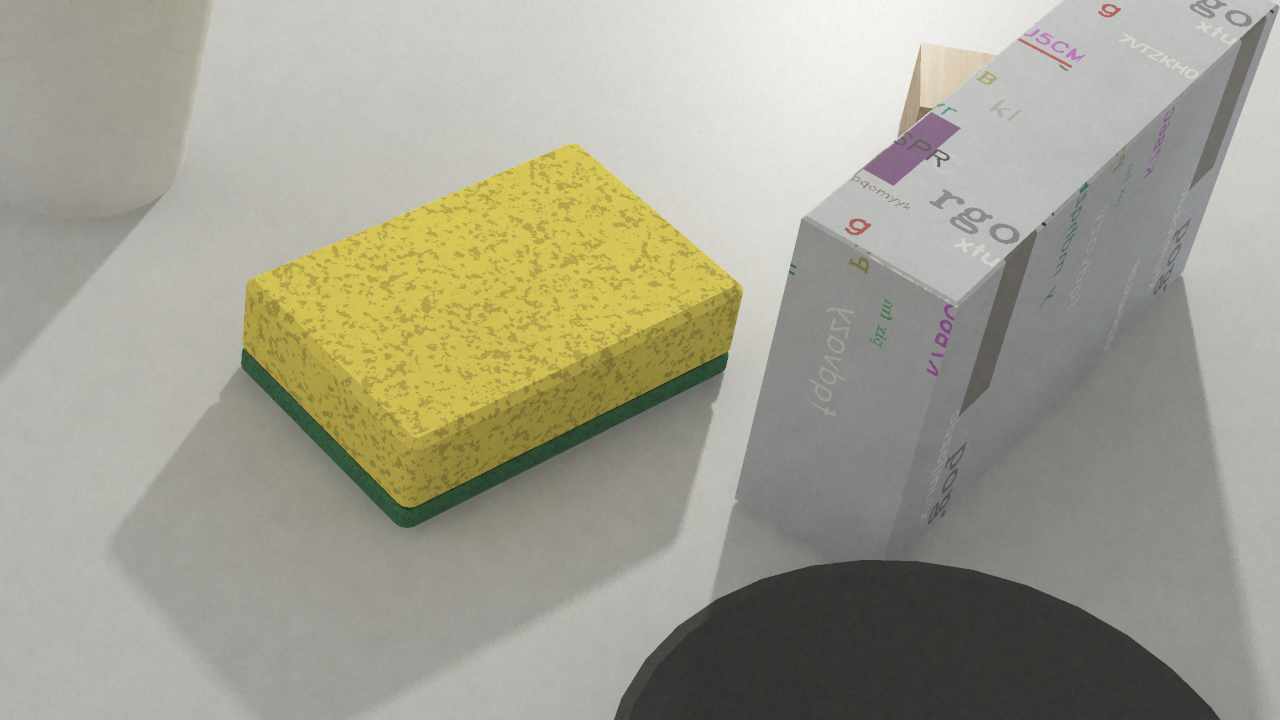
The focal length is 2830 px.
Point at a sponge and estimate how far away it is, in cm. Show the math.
Pixel: (487, 331)
Edge pixels: (295, 421), (676, 230)
Size in pixels = √((676 − 295)² + (421 − 230)²) = 426 px
Real size ≈ 10.8 cm
Depth = focal length × real size / size in pixels = 2830 × 10.8 / 426 = 71.7 cm
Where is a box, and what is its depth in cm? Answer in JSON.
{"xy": [991, 264], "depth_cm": 62.4}
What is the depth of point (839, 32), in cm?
83.7
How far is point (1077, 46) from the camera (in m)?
0.690
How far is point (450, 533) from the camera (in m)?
0.667
